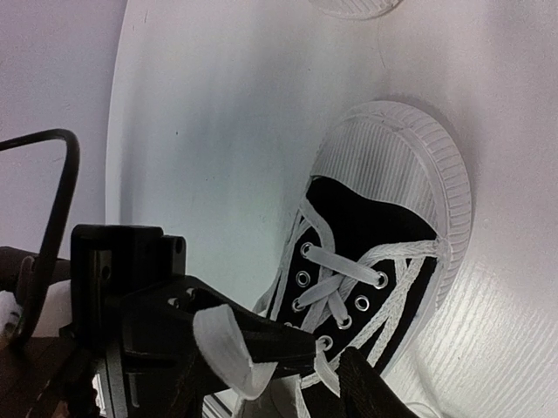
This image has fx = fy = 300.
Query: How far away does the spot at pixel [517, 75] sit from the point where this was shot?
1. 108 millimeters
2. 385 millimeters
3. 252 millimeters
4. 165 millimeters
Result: 1
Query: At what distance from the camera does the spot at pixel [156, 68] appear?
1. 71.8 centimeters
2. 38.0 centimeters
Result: 2
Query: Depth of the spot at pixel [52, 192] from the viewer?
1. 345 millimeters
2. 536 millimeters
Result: 2
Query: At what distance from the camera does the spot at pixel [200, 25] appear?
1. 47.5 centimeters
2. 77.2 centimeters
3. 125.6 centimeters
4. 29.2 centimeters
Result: 4
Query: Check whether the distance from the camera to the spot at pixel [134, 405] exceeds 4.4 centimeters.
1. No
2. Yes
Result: 2
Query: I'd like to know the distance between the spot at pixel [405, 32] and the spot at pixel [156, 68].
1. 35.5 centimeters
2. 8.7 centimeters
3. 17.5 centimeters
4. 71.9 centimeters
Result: 1
